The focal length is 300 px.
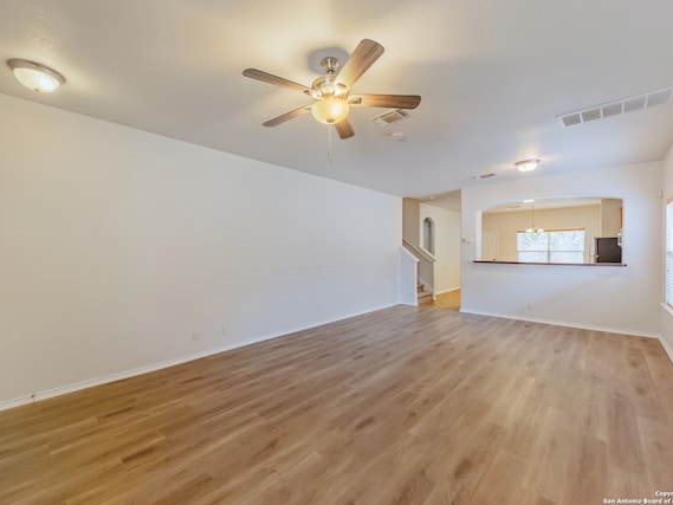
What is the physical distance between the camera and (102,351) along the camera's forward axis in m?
2.95

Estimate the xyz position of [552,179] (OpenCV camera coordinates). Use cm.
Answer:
(377, -128, 536)

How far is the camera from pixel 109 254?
300cm

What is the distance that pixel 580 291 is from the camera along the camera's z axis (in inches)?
202

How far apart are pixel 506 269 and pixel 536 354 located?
2417 mm

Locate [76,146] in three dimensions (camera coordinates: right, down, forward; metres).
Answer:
(-2.53, -1.03, 2.81)

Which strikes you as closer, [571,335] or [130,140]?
[130,140]

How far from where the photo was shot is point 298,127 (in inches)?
124

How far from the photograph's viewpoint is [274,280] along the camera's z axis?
14.9 feet

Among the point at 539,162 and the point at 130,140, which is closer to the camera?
the point at 130,140

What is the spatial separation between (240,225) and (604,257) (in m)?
6.07

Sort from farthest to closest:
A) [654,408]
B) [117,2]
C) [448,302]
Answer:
[448,302], [654,408], [117,2]

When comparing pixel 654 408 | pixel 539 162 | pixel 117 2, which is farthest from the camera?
pixel 539 162

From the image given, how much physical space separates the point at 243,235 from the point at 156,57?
239 cm

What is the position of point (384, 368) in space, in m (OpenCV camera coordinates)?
(0.54, 1.31, 3.40)

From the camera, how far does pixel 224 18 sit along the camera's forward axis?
1.70m

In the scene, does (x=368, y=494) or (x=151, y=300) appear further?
(x=151, y=300)

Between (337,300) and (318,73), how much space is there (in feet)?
13.5

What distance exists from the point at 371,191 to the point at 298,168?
218 cm

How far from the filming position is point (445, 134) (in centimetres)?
338

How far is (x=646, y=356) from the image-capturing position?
3792 mm

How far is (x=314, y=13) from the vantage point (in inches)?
65.8

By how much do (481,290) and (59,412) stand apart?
256 inches
